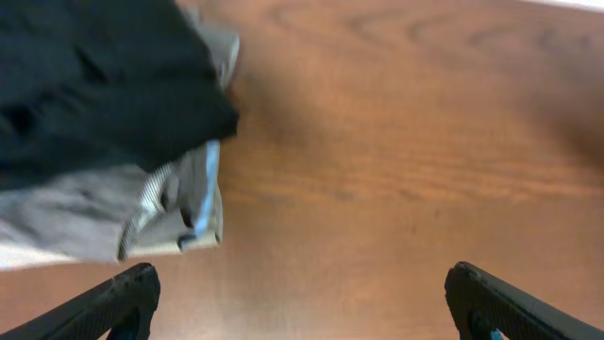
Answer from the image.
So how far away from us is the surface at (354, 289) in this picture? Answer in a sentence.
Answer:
Seen from the camera, the surface at (354, 289) lies at a depth of 32.8 centimeters.
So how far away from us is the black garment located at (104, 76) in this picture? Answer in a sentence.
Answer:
Seen from the camera, the black garment located at (104, 76) lies at a depth of 19.8 centimeters.
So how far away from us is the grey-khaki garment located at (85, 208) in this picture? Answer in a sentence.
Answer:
Seen from the camera, the grey-khaki garment located at (85, 208) lies at a depth of 22.9 centimeters.
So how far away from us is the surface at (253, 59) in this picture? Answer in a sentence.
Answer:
Seen from the camera, the surface at (253, 59) lies at a depth of 38.2 centimeters.
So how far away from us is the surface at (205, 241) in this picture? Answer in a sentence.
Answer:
Seen from the camera, the surface at (205, 241) lies at a depth of 29.3 centimeters.
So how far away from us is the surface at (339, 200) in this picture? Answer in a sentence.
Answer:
Seen from the camera, the surface at (339, 200) lies at a depth of 35.2 centimeters.
